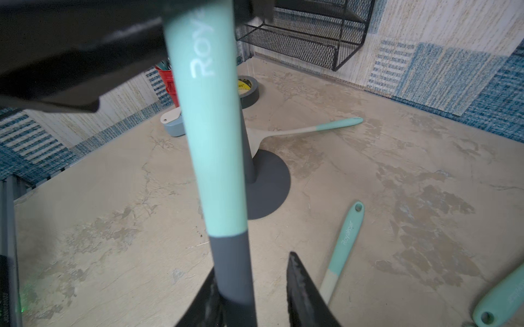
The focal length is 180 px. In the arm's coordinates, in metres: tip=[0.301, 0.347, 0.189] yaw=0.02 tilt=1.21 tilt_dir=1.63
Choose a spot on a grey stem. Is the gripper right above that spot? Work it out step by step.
Grey stem: pixel (232, 269)
Spot straight below the gripper: (260, 266)
Offset right in the picture ≈ -0.005 m
Offset up in the picture ≈ -0.010 m
Picture right, in the arm's axes = (cos(yaw), sin(yaw)) = (cos(0.02), sin(0.02)) = (1.000, 0.020)
Picture up, in the arm's axes = (-sin(yaw), cos(yaw)) = (-0.020, 1.000)
Move = offset right × picture right + offset up × picture up = -0.005 × (1.000, 0.020) + (-0.010) × (-0.020, 1.000) = (-0.005, -0.010) m
Goal = tip + move = (0.301, 0.347) + (-0.005, -0.010) = (0.296, 0.337) m
Length of the move = √((-0.005)² + (-0.010)²) = 0.011 m
Lined up (within 0.02 m)? 0.011 < 0.02, so yes
